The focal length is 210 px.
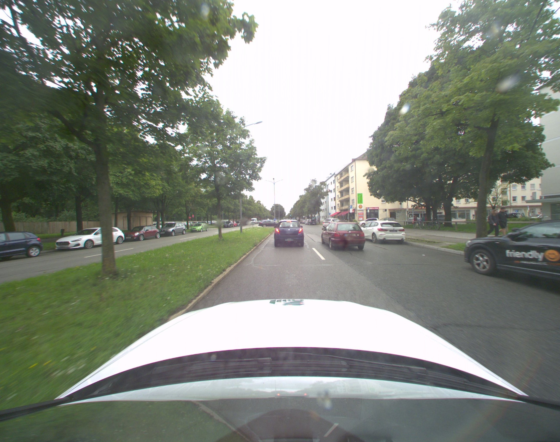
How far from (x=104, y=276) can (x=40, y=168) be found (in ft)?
40.2

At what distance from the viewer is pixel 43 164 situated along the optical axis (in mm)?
11630

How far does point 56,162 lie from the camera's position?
12.4 metres

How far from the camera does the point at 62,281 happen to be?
14.8ft

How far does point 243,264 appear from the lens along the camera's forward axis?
7143 millimetres

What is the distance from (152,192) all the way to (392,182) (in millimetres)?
25170

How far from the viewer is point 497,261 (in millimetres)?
5317

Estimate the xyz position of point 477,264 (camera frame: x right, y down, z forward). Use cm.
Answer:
(552, 126, 597)

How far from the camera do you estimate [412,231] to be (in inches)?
775

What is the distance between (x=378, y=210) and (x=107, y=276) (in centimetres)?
5124

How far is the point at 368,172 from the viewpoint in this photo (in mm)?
28208

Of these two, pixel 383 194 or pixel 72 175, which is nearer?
pixel 72 175

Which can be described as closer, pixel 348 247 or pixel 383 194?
pixel 348 247

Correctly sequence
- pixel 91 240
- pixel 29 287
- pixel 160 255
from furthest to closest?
pixel 91 240 → pixel 160 255 → pixel 29 287

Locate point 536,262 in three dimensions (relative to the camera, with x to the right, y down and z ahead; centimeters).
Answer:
(543, 90, 450)

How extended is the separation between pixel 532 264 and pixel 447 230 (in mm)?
15949

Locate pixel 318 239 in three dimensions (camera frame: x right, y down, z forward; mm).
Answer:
(2605, 1460, 15627)

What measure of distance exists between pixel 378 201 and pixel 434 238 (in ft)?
122

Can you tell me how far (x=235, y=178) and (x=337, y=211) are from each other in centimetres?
5872

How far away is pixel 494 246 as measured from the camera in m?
5.36

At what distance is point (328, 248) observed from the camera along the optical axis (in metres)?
10.9

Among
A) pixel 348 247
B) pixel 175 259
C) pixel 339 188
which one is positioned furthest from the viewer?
pixel 339 188

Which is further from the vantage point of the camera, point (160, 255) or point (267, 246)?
point (267, 246)
